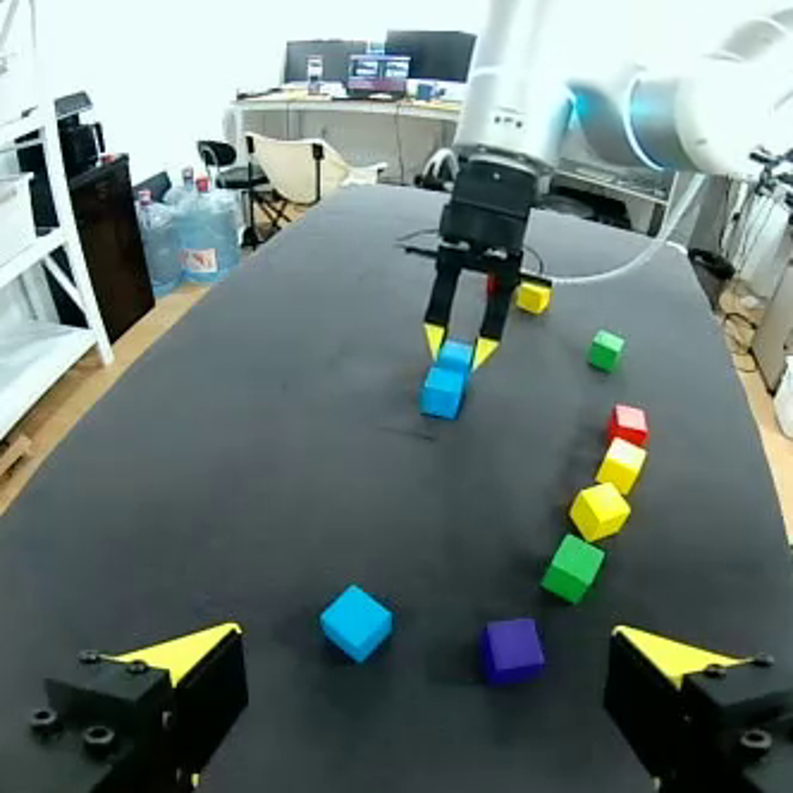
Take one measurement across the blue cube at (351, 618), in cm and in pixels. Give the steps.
Physical size: about 3.7 cm
Edges: (334, 601), (378, 645)
Apparent size = sqrt((378 - 334)^2 + (645 - 601)^2) = 62 px
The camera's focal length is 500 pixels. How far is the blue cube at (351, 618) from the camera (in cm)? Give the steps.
Distance = focal length * physical size / apparent size = 500 * 3.7 / 62 = 29.8 cm
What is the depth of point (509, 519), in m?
0.377
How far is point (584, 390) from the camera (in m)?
0.496
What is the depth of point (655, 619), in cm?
32.1
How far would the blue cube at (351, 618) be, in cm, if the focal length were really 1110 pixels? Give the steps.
Distance = focal length * physical size / apparent size = 1110 * 3.7 / 62 = 66.2 cm
